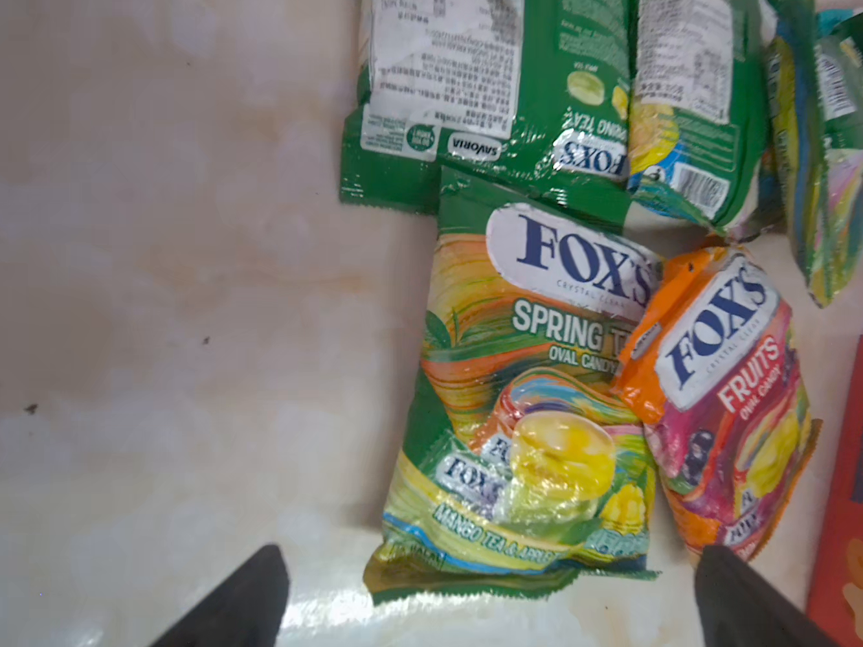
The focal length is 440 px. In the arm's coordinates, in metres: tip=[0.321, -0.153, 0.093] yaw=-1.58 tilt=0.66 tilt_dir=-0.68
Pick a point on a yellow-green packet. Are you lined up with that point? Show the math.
Yellow-green packet: at (524, 405)
Spot straight below the gripper: (406, 484)
Offset right in the image: about 0.041 m
Offset up in the image: about 0.024 m
Image right, in the arm's axes = (cos(yaw), sin(yaw)) = (cos(-1.58), sin(-1.58)) = (-0.009, -1.000)
Image up, in the arm's axes = (-sin(yaw), cos(yaw)) = (1.000, -0.009)
Move = offset right * image right + offset up * image up = 0.041 * (-0.009, -1.000) + 0.024 * (1.000, -0.009) = (0.024, -0.041) m
Goal = tip + move = (0.321, -0.153) + (0.024, -0.041) = (0.345, -0.194) m
Distance to move = sqrt(0.024^2 + (-0.041)^2) = 0.048 m
Lined up (within 0.02 m)? 0.048 >= 0.02, so no
